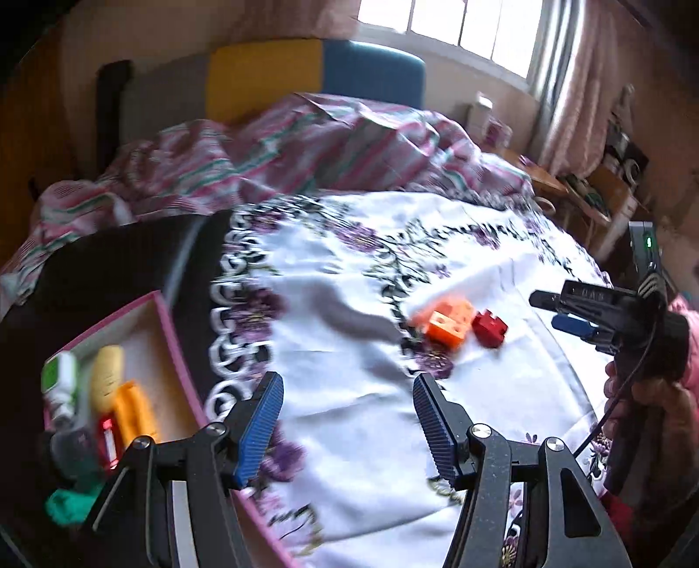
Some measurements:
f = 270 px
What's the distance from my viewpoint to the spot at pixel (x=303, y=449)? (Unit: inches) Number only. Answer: 7.5
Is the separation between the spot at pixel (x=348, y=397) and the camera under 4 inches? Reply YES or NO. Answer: NO
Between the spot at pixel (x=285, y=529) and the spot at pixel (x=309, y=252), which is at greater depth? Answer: spot at pixel (x=309, y=252)
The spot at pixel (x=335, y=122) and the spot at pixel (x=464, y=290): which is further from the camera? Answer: spot at pixel (x=335, y=122)
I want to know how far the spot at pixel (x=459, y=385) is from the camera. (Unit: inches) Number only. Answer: 9.7
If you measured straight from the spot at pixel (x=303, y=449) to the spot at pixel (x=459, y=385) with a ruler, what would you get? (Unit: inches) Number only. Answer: 6.4
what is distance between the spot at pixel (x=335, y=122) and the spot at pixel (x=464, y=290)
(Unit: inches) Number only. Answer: 19.9
